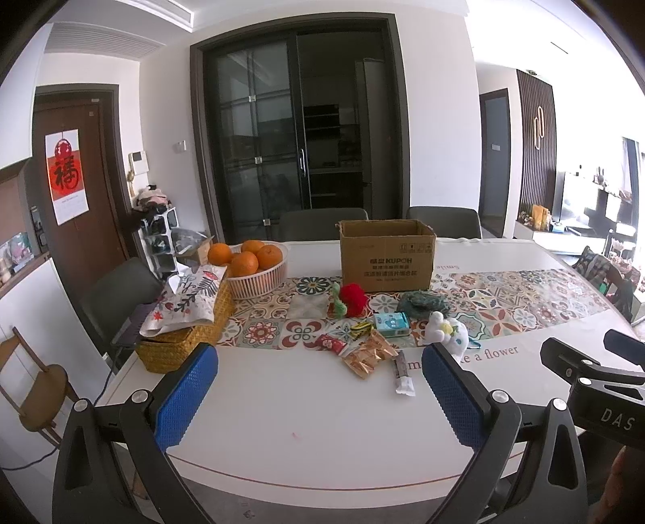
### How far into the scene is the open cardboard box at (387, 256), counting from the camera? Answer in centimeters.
57.8 centimeters

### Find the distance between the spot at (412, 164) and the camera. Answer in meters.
1.543 meters

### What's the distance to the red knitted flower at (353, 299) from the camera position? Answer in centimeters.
53.0 centimeters

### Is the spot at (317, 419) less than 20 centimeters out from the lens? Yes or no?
no

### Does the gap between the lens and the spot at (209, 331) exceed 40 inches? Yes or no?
no

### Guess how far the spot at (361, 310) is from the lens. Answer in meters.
0.547 meters

